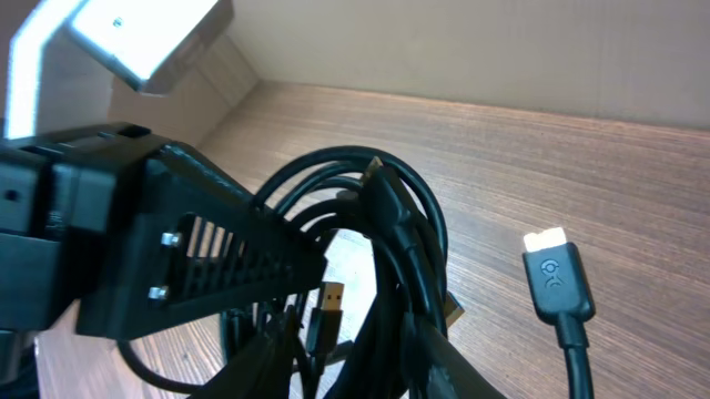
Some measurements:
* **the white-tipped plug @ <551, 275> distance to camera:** 10 cm
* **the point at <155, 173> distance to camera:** 11 cm
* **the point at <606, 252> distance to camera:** 35 cm
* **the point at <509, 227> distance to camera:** 41 cm
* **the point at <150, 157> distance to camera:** 11 cm
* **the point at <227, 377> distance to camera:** 6 cm
